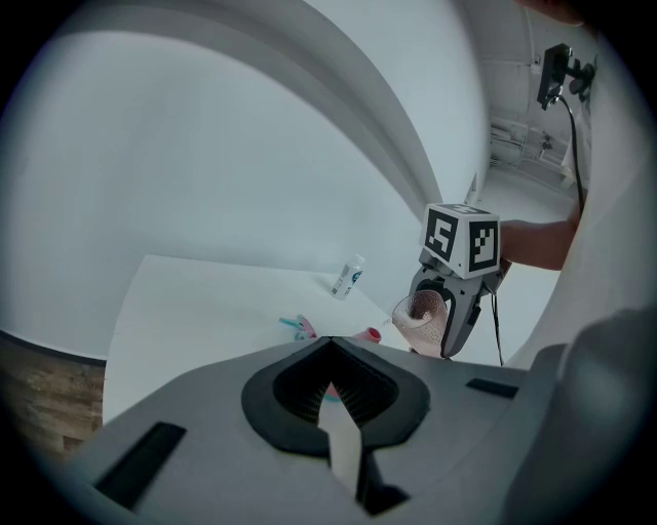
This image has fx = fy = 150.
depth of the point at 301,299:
467 millimetres
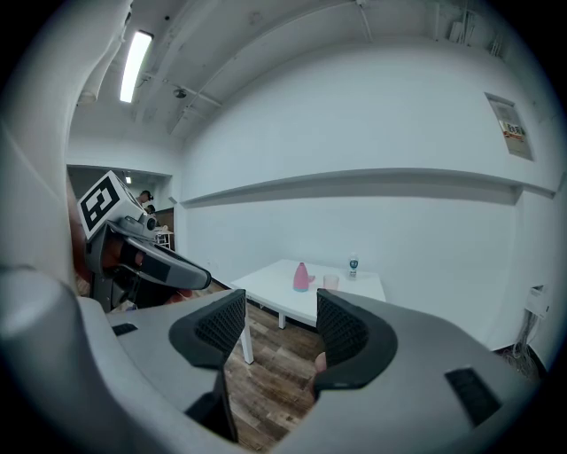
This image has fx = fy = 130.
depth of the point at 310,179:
1106 millimetres
